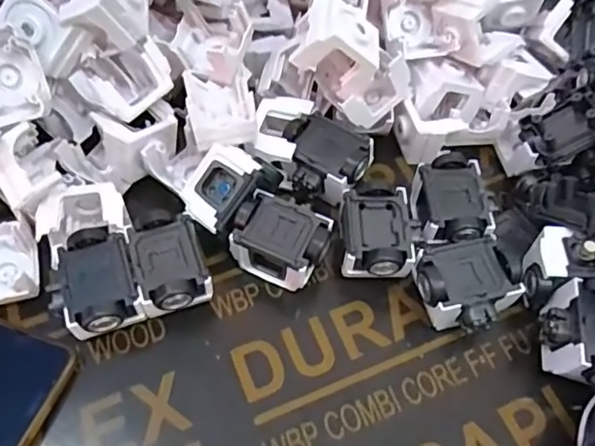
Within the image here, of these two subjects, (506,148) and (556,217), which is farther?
(506,148)

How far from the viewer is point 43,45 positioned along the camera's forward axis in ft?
1.186

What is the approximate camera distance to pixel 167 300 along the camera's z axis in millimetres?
333

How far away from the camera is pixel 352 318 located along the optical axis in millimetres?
376

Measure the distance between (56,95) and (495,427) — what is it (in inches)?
14.35

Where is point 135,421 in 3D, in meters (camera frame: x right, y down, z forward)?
(-0.096, 0.118, 0.334)

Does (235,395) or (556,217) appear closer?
(235,395)

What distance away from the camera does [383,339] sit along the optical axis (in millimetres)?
368

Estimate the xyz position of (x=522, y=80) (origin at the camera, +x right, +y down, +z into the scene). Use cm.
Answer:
(17.3, -10.9, 43.2)

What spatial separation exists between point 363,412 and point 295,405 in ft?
0.137

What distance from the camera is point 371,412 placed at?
0.343 m

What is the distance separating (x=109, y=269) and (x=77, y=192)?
6.5cm

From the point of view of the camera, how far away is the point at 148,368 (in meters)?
0.351

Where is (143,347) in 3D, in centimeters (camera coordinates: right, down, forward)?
(-9.8, 7.9, 35.9)

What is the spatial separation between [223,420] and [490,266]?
190mm

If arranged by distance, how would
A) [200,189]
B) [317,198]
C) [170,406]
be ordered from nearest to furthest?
1. [170,406]
2. [200,189]
3. [317,198]

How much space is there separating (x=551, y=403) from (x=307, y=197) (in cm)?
20.9

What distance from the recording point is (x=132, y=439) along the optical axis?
1.078ft

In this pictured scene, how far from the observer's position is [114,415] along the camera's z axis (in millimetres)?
336

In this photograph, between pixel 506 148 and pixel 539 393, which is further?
pixel 506 148

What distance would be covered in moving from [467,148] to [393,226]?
13.0 cm

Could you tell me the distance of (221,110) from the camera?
1.338 ft

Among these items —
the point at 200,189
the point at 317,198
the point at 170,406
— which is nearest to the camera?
the point at 170,406
